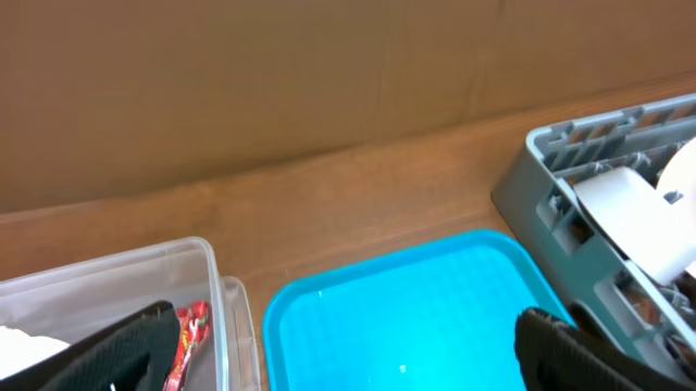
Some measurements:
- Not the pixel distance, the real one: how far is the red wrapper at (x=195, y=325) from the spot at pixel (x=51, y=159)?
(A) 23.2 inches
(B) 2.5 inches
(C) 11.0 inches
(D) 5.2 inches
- C
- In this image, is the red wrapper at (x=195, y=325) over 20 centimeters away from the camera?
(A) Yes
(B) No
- A
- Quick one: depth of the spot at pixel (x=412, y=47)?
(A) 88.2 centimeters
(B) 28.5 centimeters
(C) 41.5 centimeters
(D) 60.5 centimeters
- C
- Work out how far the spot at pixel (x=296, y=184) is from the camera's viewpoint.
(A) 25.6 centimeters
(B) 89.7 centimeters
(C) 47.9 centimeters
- C
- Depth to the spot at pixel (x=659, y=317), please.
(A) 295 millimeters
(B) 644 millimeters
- A
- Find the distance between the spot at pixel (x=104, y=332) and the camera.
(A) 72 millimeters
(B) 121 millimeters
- A
